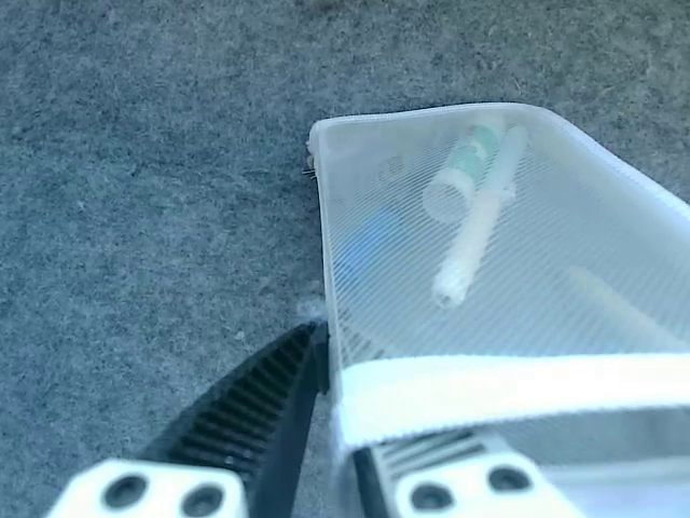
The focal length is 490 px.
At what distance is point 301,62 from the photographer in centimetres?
25.9

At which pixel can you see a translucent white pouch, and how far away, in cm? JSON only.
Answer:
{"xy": [518, 271], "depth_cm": 23.4}

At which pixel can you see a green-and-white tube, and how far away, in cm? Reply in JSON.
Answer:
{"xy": [463, 174], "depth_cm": 24.8}

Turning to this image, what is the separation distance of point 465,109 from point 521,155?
3.8 centimetres

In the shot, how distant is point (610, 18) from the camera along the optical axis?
0.262 meters

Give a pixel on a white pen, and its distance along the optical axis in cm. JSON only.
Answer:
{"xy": [474, 231], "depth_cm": 23.9}

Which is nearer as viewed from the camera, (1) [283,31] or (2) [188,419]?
(2) [188,419]

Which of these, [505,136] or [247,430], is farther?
[505,136]

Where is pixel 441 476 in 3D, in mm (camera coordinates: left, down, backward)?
(-15, 33, -74)

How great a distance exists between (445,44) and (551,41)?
5.7 cm

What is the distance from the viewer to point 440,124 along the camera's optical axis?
0.839 ft

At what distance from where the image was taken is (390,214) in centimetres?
24.5

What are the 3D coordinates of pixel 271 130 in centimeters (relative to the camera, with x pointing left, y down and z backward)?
(3.9, -6.8, -26.0)

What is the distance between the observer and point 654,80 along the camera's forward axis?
260 mm

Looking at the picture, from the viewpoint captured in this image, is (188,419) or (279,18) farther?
(279,18)

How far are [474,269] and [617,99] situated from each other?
0.123 m

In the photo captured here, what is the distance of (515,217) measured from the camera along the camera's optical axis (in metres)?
0.241

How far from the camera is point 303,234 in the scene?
0.832 ft

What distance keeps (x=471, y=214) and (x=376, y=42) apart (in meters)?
0.105

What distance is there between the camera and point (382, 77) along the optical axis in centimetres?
25.8
